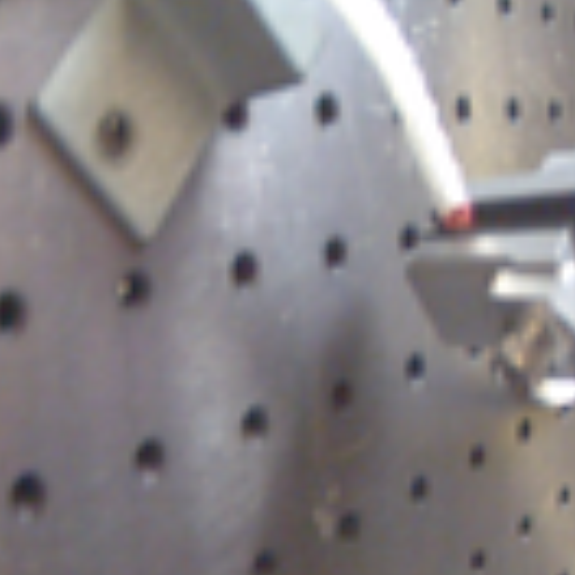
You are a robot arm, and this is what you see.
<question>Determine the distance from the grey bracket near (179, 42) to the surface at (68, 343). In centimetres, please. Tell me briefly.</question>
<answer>The distance separating the grey bracket near (179, 42) and the surface at (68, 343) is roughly 4.7 cm.</answer>
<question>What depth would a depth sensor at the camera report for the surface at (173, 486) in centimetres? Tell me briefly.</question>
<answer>The camera is separated from the surface at (173, 486) by 13.1 cm.</answer>
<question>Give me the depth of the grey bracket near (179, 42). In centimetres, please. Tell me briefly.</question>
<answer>The grey bracket near (179, 42) is at a depth of 12.5 cm.</answer>
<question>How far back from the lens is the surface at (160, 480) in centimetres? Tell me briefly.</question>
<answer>Relative to the camera, the surface at (160, 480) sits at a depth of 12.9 cm.</answer>
